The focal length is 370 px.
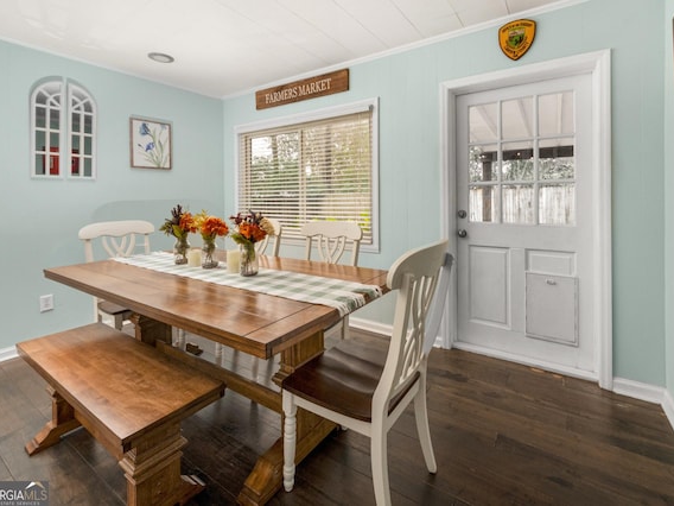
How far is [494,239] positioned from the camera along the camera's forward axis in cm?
259

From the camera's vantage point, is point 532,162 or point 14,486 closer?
point 14,486

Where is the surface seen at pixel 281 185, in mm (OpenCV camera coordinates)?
(-567, -695, 3839)

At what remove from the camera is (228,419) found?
1.96m

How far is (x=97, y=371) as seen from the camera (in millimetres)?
1503

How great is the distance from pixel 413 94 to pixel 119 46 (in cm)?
225

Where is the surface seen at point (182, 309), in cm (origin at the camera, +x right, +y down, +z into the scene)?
(-56, 21, 137)

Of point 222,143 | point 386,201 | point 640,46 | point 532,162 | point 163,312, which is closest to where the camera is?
point 163,312

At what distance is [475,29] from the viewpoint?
8.12ft

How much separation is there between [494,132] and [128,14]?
2524 mm

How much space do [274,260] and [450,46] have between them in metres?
1.96

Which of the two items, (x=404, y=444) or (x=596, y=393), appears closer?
(x=404, y=444)

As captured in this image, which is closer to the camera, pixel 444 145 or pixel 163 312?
pixel 163 312

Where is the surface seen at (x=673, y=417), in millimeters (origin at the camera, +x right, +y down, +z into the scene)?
(1696, 829, 1774)

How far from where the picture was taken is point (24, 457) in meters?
1.69

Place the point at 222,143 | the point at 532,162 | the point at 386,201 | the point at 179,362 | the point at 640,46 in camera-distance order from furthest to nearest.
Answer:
the point at 222,143 > the point at 386,201 > the point at 532,162 > the point at 640,46 > the point at 179,362

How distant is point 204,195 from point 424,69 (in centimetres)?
259

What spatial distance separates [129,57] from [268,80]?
1.16 metres

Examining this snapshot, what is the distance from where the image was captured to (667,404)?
6.18 feet

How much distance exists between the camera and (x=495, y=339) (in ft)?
8.66

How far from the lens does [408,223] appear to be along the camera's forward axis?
290 cm

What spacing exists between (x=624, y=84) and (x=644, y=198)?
2.14 feet

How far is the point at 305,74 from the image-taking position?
3.42 meters
